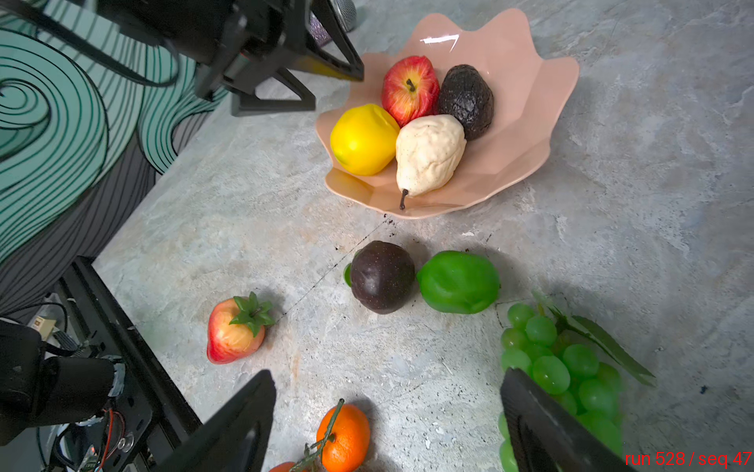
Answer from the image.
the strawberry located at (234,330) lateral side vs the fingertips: Left.
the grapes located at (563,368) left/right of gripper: Right.
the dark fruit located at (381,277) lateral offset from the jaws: 0.1 inches left.
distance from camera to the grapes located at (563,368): 5.9 inches.
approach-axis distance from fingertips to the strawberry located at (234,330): 5.0 inches.
